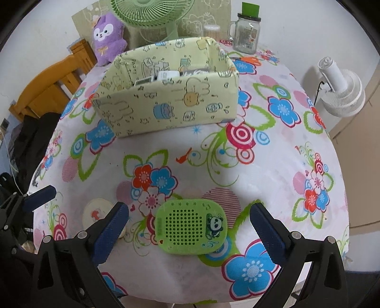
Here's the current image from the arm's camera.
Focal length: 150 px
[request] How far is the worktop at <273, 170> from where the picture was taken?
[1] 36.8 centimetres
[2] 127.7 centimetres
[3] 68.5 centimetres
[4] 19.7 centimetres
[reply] 4
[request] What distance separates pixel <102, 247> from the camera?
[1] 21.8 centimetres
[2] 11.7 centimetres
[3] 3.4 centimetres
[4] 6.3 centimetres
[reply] 4
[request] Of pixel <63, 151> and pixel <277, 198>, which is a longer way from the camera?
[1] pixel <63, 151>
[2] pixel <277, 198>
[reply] 1
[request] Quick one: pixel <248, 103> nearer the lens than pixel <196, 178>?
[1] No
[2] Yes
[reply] 1
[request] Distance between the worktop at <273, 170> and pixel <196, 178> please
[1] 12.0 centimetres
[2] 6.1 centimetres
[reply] 1
